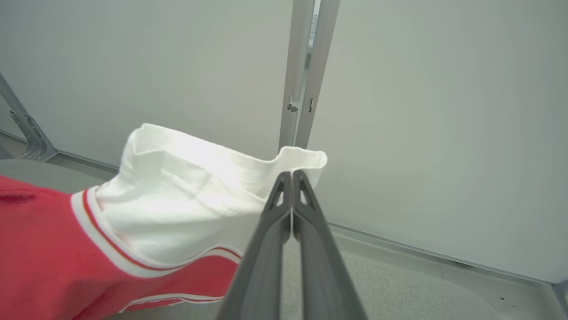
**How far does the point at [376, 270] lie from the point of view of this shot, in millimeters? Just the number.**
382

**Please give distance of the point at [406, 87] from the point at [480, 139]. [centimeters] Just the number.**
20.7

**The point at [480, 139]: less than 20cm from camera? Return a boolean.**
False

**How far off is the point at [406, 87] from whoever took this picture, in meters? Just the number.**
0.425

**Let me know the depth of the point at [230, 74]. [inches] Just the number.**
19.0

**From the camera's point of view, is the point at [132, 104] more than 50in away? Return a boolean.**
False

